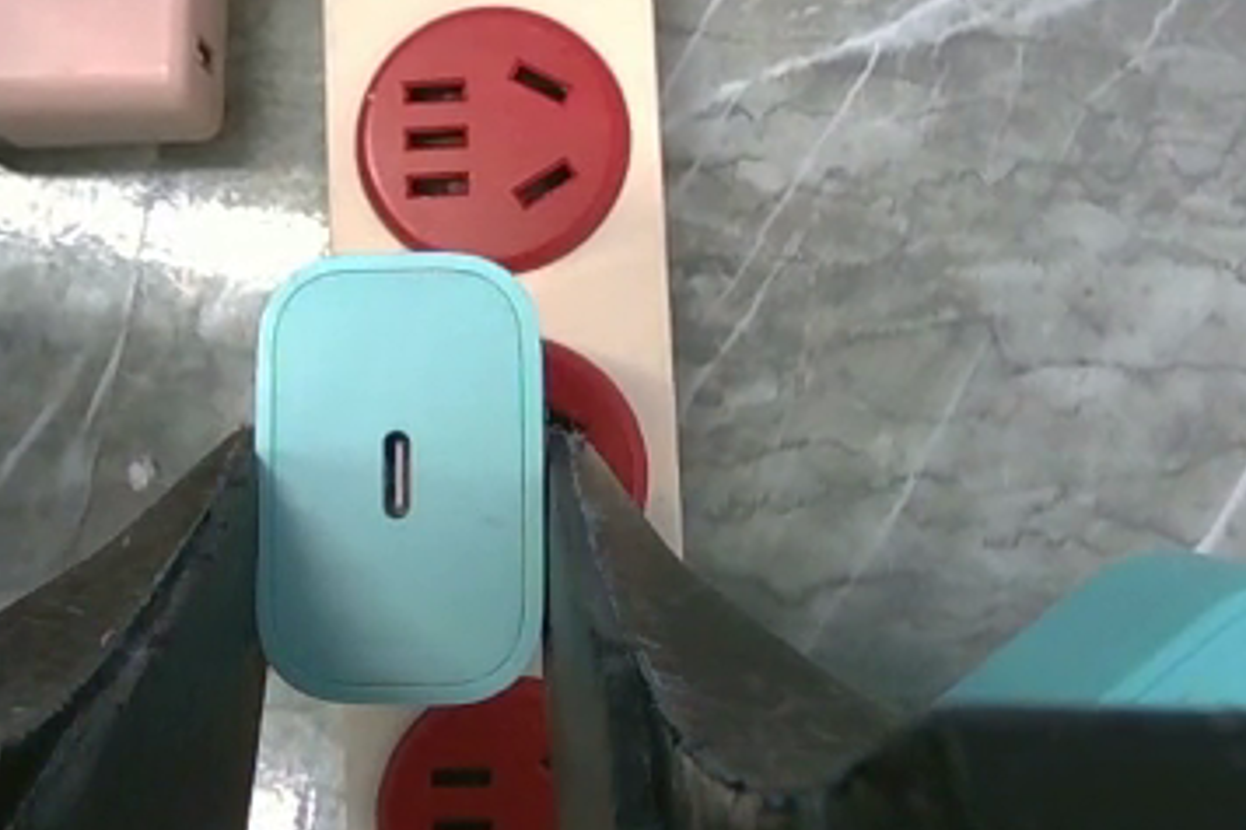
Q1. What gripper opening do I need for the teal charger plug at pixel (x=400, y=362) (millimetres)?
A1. 27 mm, roughly.

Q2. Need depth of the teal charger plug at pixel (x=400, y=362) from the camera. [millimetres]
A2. It's 132 mm away.

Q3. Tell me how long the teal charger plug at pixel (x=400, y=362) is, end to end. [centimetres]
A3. That's around 4.2 cm.

